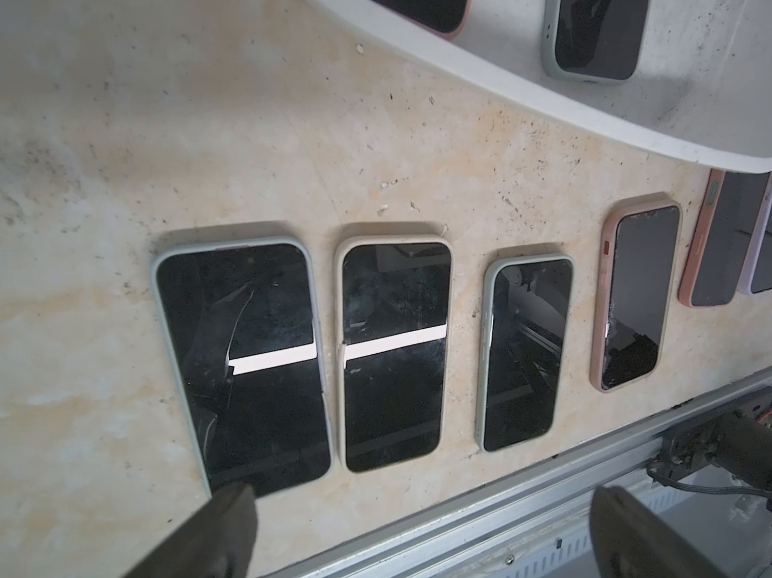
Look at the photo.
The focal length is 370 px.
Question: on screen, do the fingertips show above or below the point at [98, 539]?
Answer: above

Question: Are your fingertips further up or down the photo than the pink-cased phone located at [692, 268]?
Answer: down

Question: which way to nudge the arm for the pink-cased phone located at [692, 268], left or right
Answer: right

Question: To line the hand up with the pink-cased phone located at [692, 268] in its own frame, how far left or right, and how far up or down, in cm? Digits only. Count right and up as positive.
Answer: [25.3, -5.1]

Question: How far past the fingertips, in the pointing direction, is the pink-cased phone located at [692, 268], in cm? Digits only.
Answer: 24.0

